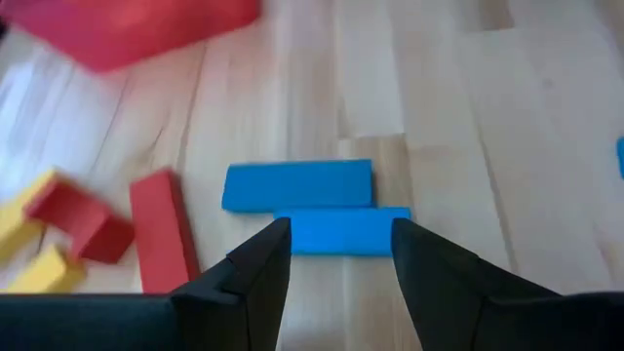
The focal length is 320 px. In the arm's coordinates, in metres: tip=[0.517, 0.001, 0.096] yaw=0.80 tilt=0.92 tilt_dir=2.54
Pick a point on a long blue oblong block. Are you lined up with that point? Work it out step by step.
Long blue oblong block: at (349, 232)
Spot straight below the gripper: (363, 284)
Error right in the picture ≈ -0.005 m
Error up in the picture ≈ 0.023 m
Picture right, in the arm's axes = (cos(yaw), sin(yaw)) = (cos(0.80), sin(0.80)) = (0.697, 0.717)
Picture up, in the arm's axes = (-sin(yaw), cos(yaw)) = (-0.717, 0.697)
Move = error right × picture right + error up × picture up = -0.005 × (0.697, 0.717) + 0.023 × (-0.717, 0.697) = (-0.020, 0.012) m
Goal = tip + move = (0.517, 0.001) + (-0.020, 0.012) = (0.497, 0.013) m
Length of the move = √((-0.020)² + 0.012²) = 0.023 m
Lined up (within 0.02 m)? 0.023 ≥ 0.02, so no
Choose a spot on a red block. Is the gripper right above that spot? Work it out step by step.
Red block: at (166, 249)
Spot straight below the gripper: (363, 284)
Error right in the picture ≈ -0.112 m
Error up in the picture ≈ 0.021 m
Picture right, in the arm's axes = (cos(yaw), sin(yaw)) = (cos(0.80), sin(0.80)) = (0.697, 0.717)
Picture up, in the arm's axes = (-sin(yaw), cos(yaw)) = (-0.717, 0.697)
Move = error right × picture right + error up × picture up = -0.112 × (0.697, 0.717) + 0.021 × (-0.717, 0.697) = (-0.093, -0.066) m
Goal = tip + move = (0.517, 0.001) + (-0.093, -0.066) = (0.424, -0.065) m
Length of the move = √((-0.093)² + (-0.066)²) = 0.114 m
Lined up (within 0.02 m)? 0.114 ≥ 0.02, so no
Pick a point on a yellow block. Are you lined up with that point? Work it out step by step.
Yellow block: at (53, 274)
Spot straight below the gripper: (363, 284)
Error right in the picture ≈ -0.184 m
Error up in the picture ≈ 0.008 m
Picture right, in the arm's axes = (cos(yaw), sin(yaw)) = (cos(0.80), sin(0.80)) = (0.697, 0.717)
Picture up, in the arm's axes = (-sin(yaw), cos(yaw)) = (-0.717, 0.697)
Move = error right × picture right + error up × picture up = -0.184 × (0.697, 0.717) + 0.008 × (-0.717, 0.697) = (-0.134, -0.126) m
Goal = tip + move = (0.517, 0.001) + (-0.134, -0.126) = (0.383, -0.125) m
Length of the move = √((-0.134)² + (-0.126)²) = 0.184 m
Lined up (within 0.02 m)? 0.184 ≥ 0.02, so no
